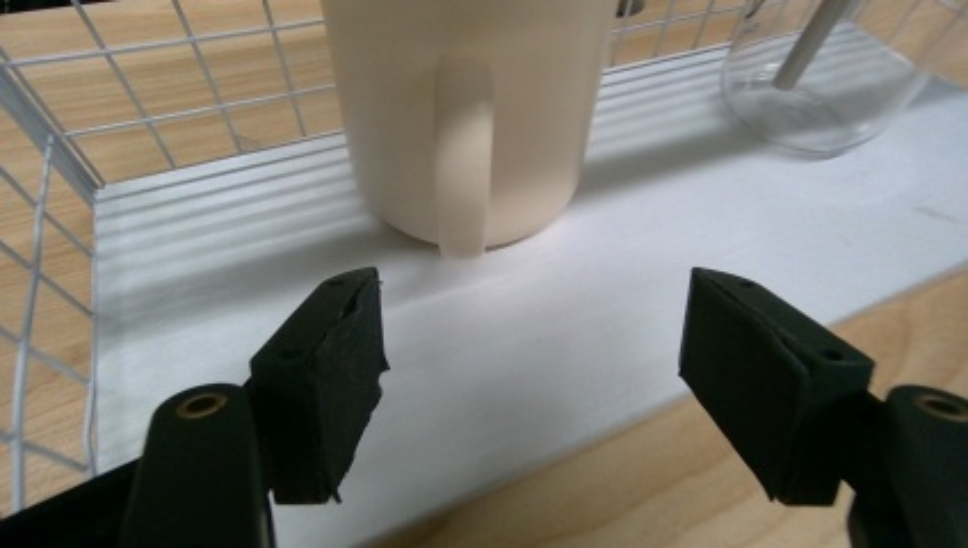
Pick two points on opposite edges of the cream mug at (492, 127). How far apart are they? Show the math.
True size ≈ 7.3 cm
Edges: (345, 127), (587, 127)
Size in pixels = 587 - 345 = 242 px
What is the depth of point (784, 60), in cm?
18.6
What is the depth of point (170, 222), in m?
0.174
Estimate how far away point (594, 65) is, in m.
0.134
